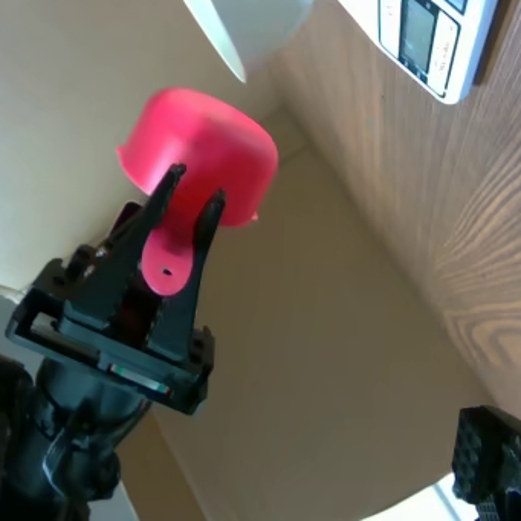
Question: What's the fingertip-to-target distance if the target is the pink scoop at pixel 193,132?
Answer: 17.5 cm.

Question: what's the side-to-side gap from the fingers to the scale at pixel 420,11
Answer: Right: 9.2 cm.

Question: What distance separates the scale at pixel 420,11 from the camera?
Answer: 23.9 cm.

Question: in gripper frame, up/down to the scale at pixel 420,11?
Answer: Up: 7.5 cm.

